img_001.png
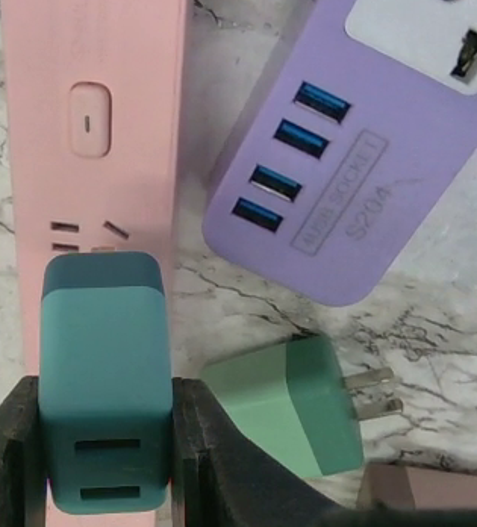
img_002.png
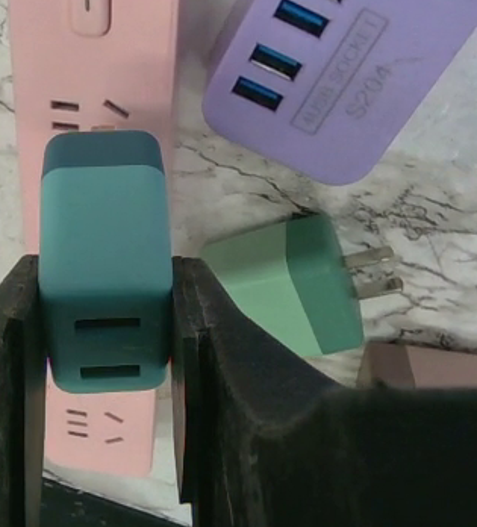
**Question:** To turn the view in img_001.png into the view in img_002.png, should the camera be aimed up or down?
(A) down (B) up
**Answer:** A

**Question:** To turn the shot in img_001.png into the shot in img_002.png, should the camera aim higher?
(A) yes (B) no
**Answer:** B

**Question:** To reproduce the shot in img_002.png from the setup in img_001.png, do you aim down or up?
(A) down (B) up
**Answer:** A

